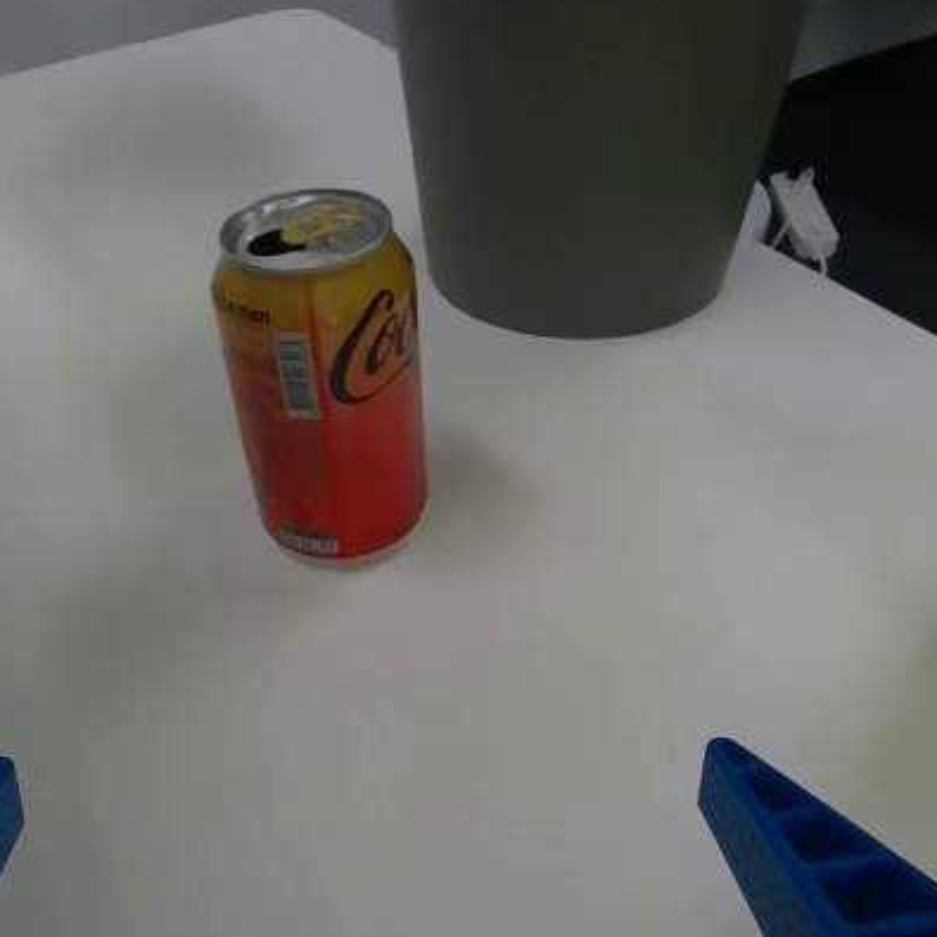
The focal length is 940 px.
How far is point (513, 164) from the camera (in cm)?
40.0
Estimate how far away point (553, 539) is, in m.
0.353
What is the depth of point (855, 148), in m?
2.064
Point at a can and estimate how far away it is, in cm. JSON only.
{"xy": [316, 321], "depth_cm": 27.7}
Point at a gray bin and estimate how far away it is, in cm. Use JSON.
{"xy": [598, 15], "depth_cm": 34.2}
